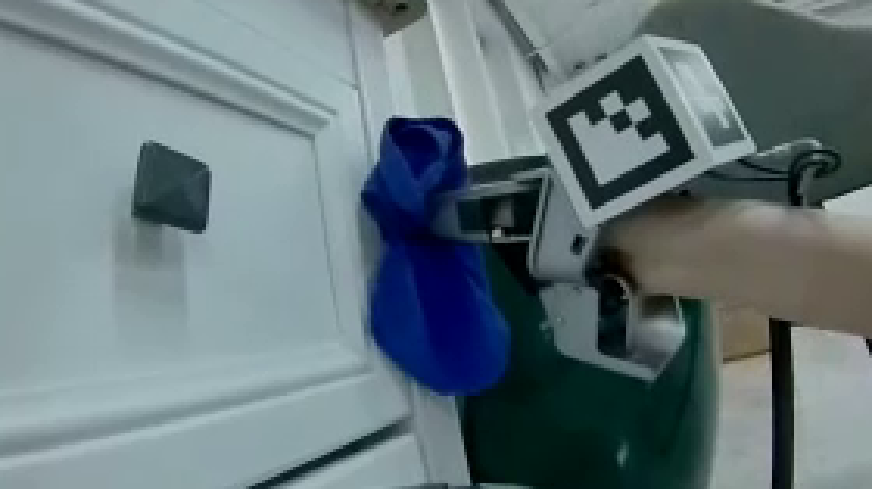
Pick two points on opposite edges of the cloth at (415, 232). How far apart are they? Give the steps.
Real size ≈ 16.9 cm
Edge pixels: (389, 123), (455, 395)
Apparent size = √((455 - 389)² + (395 - 123)²) = 280 px
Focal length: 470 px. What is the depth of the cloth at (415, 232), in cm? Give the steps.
Depth = focal length × real size / apparent size = 470 × 16.9 / 280 = 28.4 cm
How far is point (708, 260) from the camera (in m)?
0.21
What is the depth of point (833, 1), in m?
2.92
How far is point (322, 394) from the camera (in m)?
0.21
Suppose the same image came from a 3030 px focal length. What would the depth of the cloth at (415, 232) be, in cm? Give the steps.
Depth = focal length × real size / apparent size = 3030 × 16.9 / 280 = 182.9 cm
